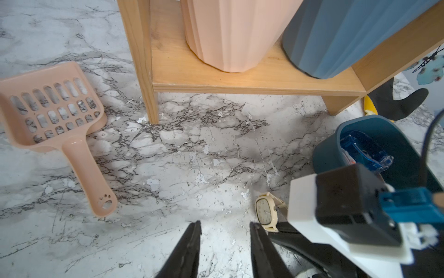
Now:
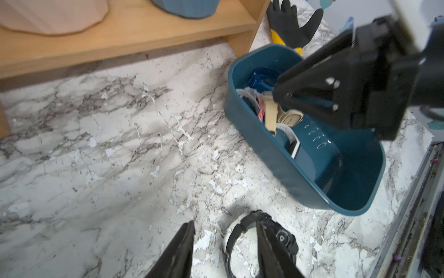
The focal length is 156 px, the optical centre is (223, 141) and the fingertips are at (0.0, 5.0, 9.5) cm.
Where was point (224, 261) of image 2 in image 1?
out of view
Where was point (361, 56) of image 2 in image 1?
out of view
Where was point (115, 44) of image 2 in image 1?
[260, 86]
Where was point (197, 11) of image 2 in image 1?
[323, 75]
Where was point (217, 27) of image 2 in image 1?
[332, 89]
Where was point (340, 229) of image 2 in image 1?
out of view
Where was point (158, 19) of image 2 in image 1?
[289, 72]
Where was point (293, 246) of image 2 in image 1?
out of view
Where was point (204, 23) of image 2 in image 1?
[321, 83]
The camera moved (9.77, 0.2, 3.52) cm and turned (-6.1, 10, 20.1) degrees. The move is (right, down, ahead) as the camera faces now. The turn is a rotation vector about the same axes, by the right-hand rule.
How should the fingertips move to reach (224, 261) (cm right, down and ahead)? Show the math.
Same point in image 1: out of view, so can't triangulate
Estimated depth ≈ 18.1 cm
Right of the camera ≈ 0.1 cm
Down from the camera ≈ 13.1 cm
From the fingertips = (right, down, depth) − fingertips = (0.1, 13.1, 18.1) − (0.0, 5.0, 9.5) = (0.1, 8.1, 8.6) cm
Between the fingers? no
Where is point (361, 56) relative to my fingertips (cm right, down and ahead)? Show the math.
Same point in image 1: out of view, so can't triangulate
Estimated depth ≈ 10.7 cm
Right of the camera ≈ 9.5 cm
Down from the camera ≈ -5.5 cm
From the fingertips = (right, down, depth) − fingertips = (9.5, -5.5, 10.7) − (0.0, 5.0, 9.5) = (9.5, -10.5, 1.2) cm
Between the fingers? no
